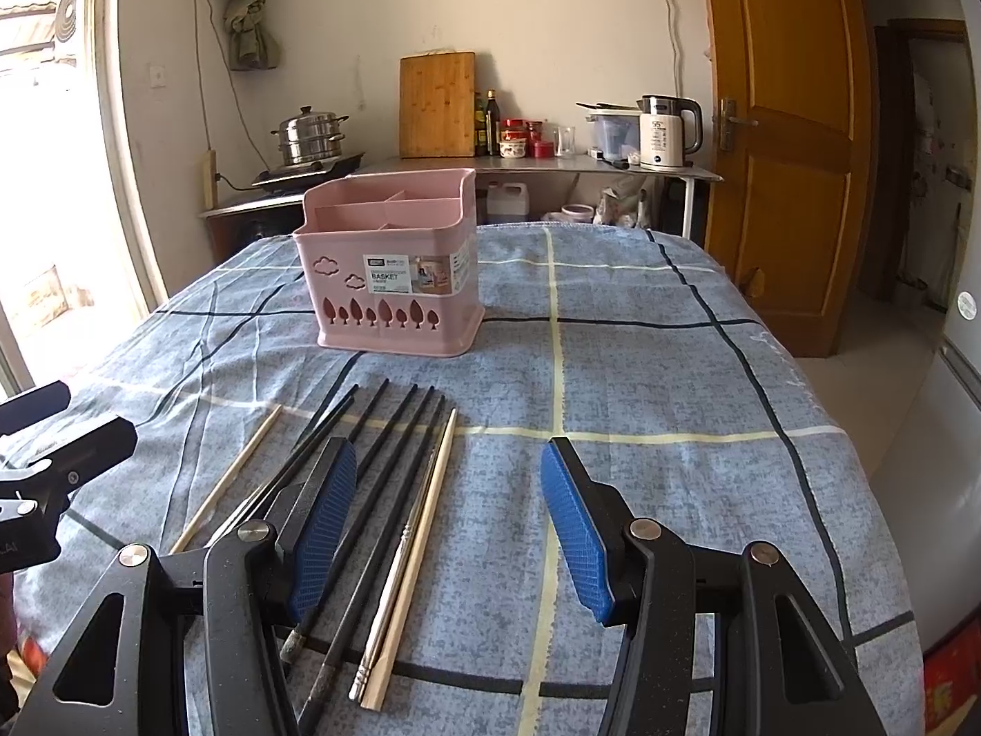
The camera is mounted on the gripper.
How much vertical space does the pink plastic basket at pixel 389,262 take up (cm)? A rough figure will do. roughly 12 centimetres
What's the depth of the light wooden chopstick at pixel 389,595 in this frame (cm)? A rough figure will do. roughly 17 centimetres
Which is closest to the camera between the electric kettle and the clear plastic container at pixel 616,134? the electric kettle
